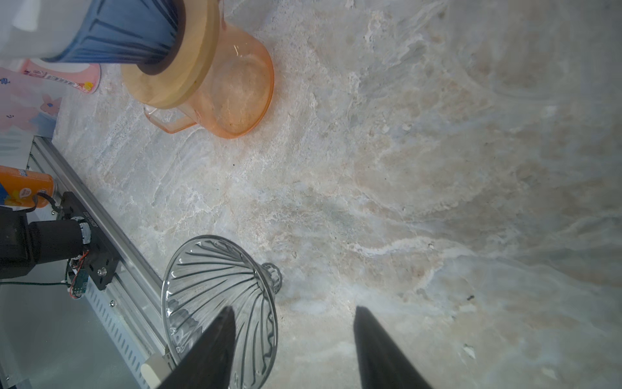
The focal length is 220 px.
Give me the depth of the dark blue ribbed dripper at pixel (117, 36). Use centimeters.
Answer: approximately 11.9 centimetres
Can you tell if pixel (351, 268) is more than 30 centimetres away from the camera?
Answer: no
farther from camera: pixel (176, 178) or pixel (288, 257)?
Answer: pixel (176, 178)
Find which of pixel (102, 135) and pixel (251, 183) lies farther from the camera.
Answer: pixel (102, 135)
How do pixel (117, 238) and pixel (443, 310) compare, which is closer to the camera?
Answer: pixel (443, 310)
